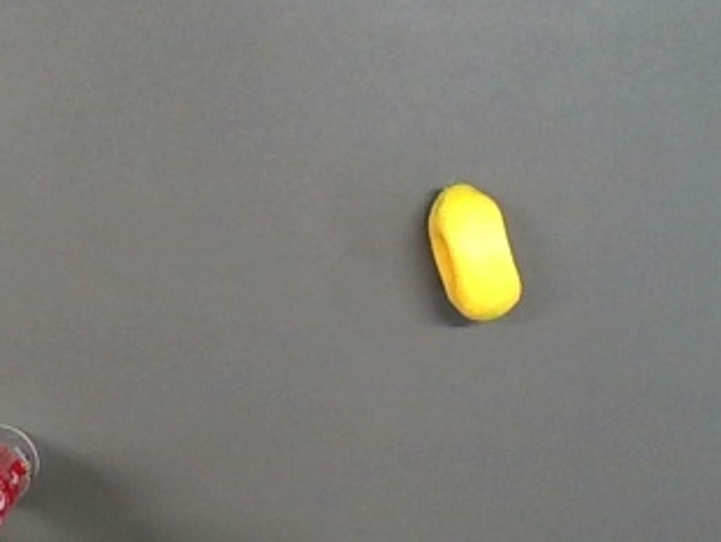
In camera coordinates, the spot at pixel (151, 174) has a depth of 57.0 cm.
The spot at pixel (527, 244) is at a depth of 60.8 cm.
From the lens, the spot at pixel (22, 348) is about 56.9 cm away.
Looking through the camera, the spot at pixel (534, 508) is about 62.9 cm away.
